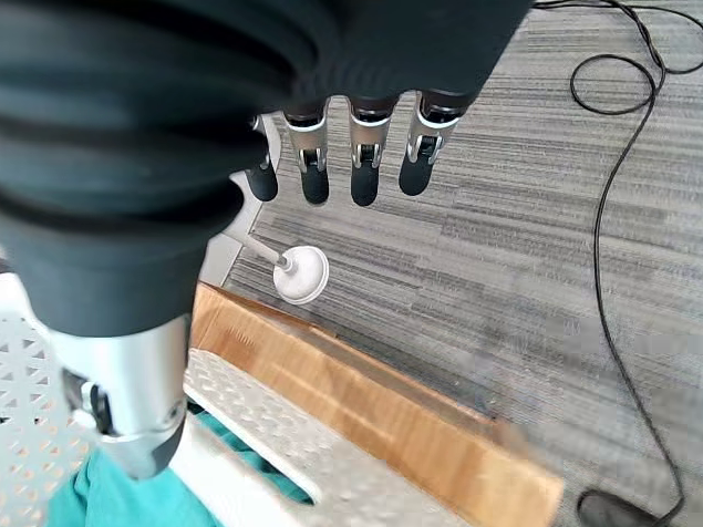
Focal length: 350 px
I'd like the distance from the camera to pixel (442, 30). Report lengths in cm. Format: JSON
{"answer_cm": 6.8}
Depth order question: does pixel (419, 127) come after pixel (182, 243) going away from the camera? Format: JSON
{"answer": true}
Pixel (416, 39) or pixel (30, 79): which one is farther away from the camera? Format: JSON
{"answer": "pixel (416, 39)"}
